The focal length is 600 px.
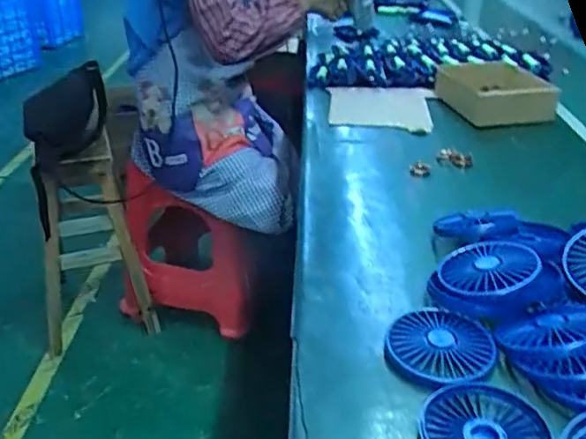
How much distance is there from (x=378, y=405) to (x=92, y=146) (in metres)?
0.982

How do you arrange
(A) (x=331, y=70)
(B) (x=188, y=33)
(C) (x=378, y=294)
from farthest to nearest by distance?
(B) (x=188, y=33), (A) (x=331, y=70), (C) (x=378, y=294)

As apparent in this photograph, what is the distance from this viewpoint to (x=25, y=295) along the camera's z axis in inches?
63.83

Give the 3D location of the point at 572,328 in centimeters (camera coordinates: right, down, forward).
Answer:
(22.0, 8.6, 46.9)

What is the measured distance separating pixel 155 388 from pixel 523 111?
1.003 m

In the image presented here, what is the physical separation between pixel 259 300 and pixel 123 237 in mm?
368

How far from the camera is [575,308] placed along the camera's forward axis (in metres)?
0.497

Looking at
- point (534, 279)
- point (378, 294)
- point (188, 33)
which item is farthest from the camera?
point (188, 33)

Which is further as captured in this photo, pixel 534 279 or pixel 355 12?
pixel 355 12

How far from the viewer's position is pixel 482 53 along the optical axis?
1218mm

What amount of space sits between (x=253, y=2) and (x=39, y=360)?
100.1cm

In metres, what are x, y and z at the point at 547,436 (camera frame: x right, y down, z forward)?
(0.175, 0.149, 0.409)

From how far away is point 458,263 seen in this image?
0.558 m

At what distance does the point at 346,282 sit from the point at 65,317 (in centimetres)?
116.2

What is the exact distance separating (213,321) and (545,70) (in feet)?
3.117

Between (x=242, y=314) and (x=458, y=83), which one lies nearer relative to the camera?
(x=458, y=83)

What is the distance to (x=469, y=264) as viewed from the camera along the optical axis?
0.544m

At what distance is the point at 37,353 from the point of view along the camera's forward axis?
1.483 meters

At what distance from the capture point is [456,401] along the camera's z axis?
443 millimetres

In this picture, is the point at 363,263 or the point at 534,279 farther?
the point at 363,263

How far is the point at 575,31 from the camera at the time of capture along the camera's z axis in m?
1.629

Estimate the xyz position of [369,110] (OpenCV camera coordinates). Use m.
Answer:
(0.128, -0.183, 1.000)

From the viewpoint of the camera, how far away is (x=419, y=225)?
0.693 meters
